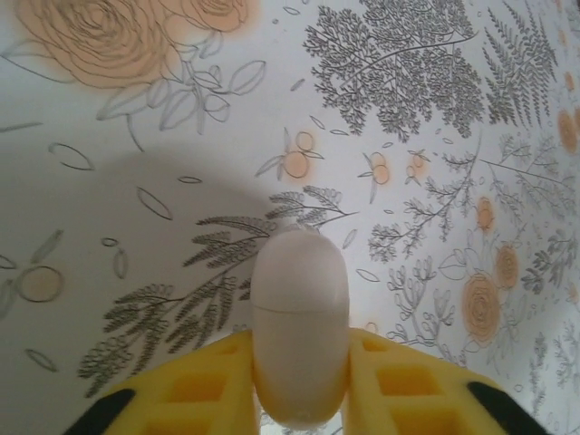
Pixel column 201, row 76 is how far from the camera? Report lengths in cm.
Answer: 12.0
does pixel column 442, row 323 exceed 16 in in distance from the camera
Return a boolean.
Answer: False
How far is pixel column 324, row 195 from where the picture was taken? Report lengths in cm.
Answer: 14.4
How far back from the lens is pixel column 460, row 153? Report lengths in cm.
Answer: 20.7
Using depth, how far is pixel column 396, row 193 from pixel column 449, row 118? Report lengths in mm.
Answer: 72
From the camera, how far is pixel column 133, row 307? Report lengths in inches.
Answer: 3.9
